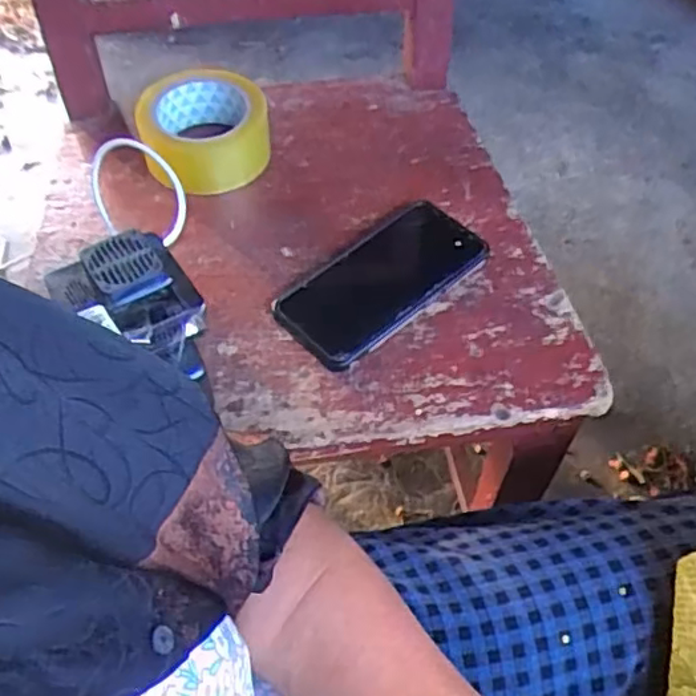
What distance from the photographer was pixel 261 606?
34.3cm

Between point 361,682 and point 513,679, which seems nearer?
point 361,682

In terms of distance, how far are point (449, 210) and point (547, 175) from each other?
77.2cm

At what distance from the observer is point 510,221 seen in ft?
2.017

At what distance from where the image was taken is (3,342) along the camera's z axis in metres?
0.271

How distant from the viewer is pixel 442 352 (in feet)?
1.770

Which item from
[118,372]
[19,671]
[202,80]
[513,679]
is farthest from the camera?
[202,80]

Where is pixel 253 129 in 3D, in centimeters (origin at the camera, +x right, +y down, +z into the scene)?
(-8.1, -18.6, 63.5)

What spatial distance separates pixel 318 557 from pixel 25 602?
0.517 feet

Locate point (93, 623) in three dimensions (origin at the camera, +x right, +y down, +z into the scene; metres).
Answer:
(-0.082, 0.089, 0.240)

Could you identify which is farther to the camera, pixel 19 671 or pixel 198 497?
pixel 198 497

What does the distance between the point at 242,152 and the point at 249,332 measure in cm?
17.3

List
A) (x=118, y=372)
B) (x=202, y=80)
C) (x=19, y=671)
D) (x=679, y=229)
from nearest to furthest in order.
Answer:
(x=19, y=671) < (x=118, y=372) < (x=202, y=80) < (x=679, y=229)

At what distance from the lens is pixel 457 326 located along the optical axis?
0.557 metres

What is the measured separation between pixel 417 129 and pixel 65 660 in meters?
0.562

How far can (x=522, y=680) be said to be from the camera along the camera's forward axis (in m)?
0.415

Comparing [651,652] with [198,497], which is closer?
[198,497]

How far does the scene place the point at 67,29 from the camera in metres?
0.646

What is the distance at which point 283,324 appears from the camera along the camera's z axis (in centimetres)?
54.7

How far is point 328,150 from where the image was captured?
2.168 ft

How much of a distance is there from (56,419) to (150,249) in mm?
210

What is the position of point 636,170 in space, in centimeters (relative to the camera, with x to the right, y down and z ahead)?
(51.6, -31.7, 133.1)

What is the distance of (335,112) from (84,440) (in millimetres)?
496
